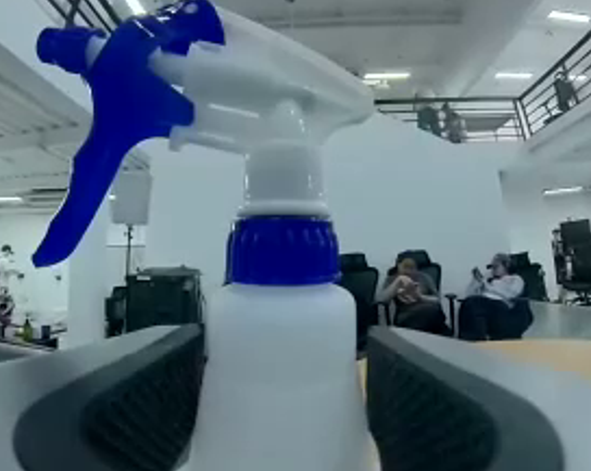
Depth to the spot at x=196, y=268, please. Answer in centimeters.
It's 289 centimeters away.
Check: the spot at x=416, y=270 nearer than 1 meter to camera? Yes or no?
No.
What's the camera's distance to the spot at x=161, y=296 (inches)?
88 inches, roughly.
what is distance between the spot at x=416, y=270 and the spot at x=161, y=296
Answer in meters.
Around 1.99 meters, point to point.
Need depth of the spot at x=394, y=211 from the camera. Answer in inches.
It's roughly 117 inches from the lens.
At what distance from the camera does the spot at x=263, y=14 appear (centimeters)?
Roughly 489 centimeters.
